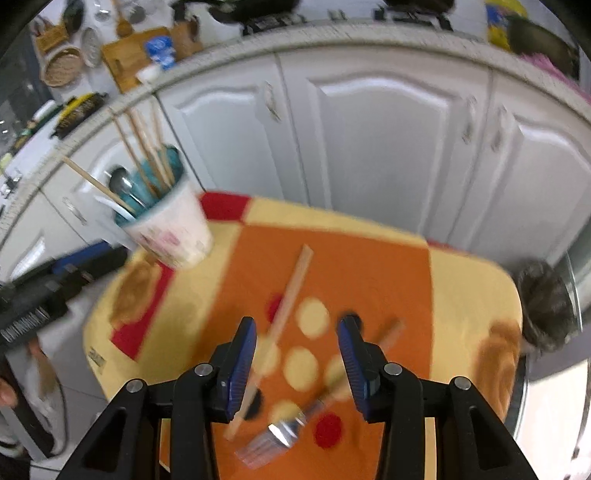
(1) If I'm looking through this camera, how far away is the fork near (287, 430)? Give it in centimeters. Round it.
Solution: Approx. 17 centimeters
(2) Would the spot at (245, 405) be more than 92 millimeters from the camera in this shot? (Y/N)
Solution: Y
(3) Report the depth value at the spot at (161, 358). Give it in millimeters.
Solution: Approx. 232 millimeters
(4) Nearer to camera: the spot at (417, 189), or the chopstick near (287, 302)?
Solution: The chopstick near (287, 302)
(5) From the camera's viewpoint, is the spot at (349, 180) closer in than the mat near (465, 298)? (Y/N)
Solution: N
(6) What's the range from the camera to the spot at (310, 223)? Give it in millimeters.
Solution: Approx. 328 millimeters
